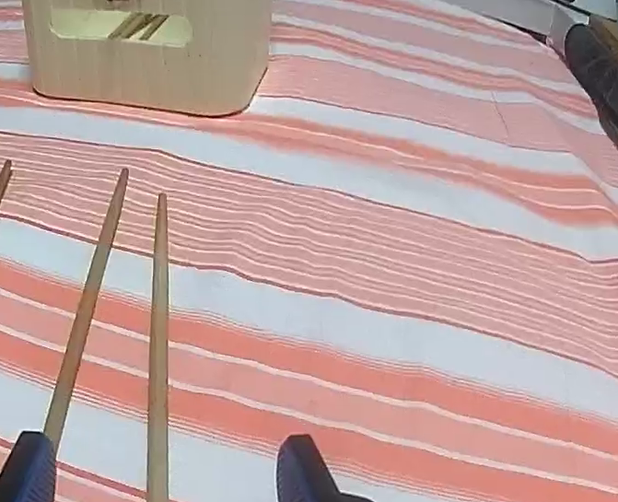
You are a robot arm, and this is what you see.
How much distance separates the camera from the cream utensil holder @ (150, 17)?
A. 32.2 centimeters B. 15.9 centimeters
A.

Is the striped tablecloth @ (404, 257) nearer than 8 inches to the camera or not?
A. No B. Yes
A.

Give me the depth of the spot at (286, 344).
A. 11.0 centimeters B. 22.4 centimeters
B.

